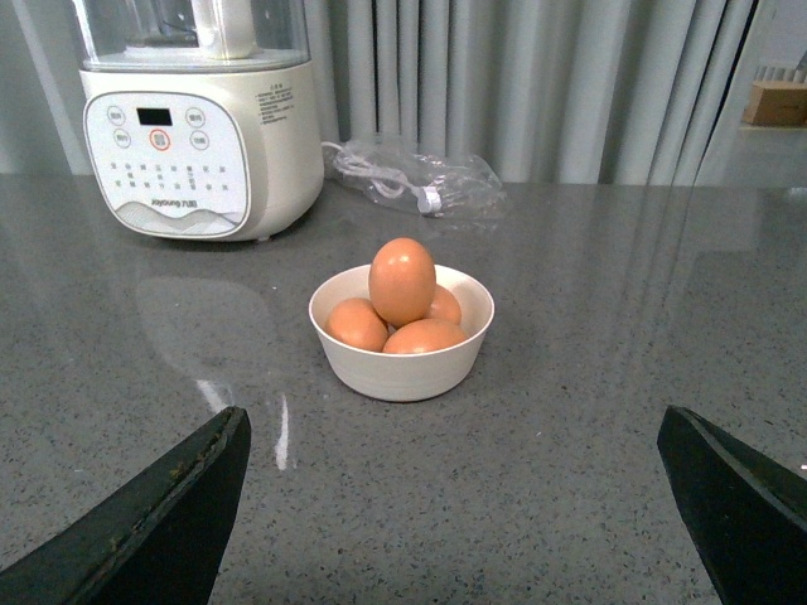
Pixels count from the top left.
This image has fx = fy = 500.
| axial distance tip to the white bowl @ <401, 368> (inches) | 6.2 |
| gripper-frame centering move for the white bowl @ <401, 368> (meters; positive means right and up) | (-0.010, -0.106) |
